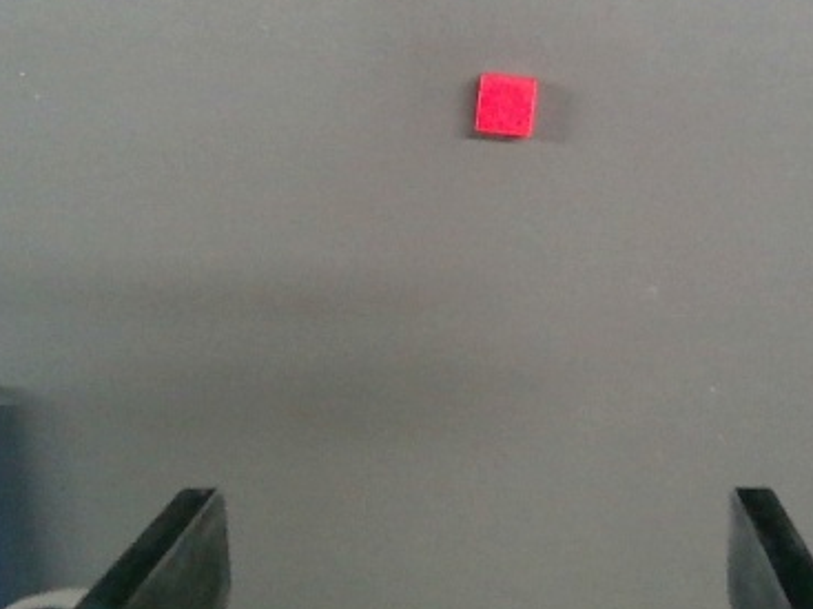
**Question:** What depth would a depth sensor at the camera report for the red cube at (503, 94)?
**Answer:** The distance between the lens and the red cube at (503, 94) is 55.9 centimeters.

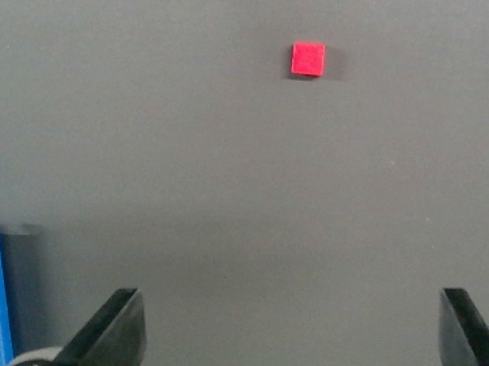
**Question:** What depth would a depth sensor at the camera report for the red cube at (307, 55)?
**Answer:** The distance between the lens and the red cube at (307, 55) is 59.0 centimeters.

